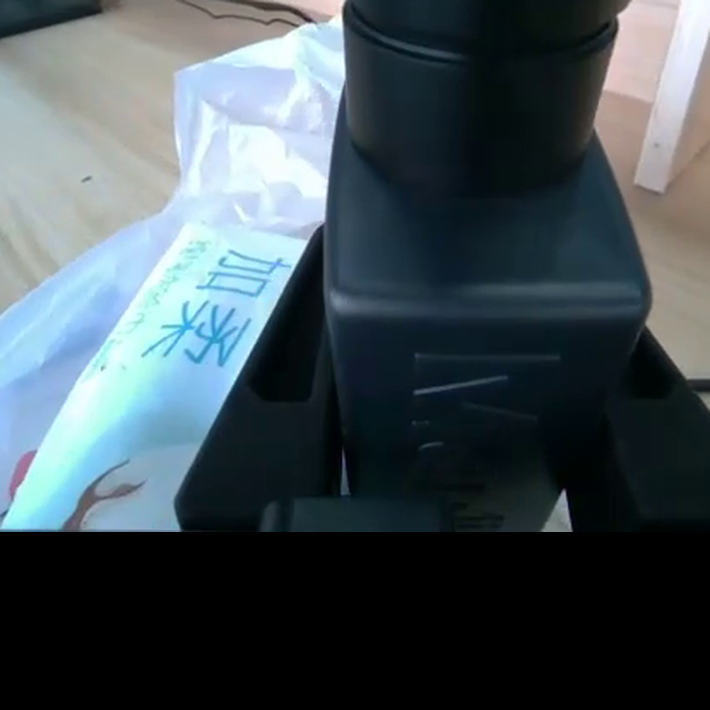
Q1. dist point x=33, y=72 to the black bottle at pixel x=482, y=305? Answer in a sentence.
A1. The direct distance between point x=33, y=72 and the black bottle at pixel x=482, y=305 works out to 61.3 centimetres.

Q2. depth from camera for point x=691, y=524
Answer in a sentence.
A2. The distance between the lens and point x=691, y=524 is 6.1 centimetres.

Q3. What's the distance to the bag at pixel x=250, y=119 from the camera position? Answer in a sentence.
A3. The bag at pixel x=250, y=119 sits 24.0 centimetres from the camera.

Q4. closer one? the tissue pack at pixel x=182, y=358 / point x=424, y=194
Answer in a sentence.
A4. In this photo, of the tissue pack at pixel x=182, y=358 and point x=424, y=194, the one closer to the camera is point x=424, y=194.

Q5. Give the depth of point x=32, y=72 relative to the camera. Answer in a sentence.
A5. Point x=32, y=72 lies at roughly 55.1 centimetres from the camera.

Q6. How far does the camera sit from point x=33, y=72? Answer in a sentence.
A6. Along the camera's viewing axis, point x=33, y=72 is 55.1 centimetres out.

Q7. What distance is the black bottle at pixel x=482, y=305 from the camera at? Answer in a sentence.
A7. By my estimate, the black bottle at pixel x=482, y=305 is 6.1 centimetres from the camera.

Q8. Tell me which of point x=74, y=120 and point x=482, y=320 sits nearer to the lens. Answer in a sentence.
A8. Measured from the camera, the closer of point x=74, y=120 and point x=482, y=320 is point x=482, y=320.

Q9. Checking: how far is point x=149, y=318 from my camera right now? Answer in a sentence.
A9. Point x=149, y=318 appears at a camera distance of 15.4 centimetres.

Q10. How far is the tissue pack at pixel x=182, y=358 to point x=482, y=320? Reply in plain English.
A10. Straight-line distance, the tissue pack at pixel x=182, y=358 to point x=482, y=320: 10.1 centimetres.

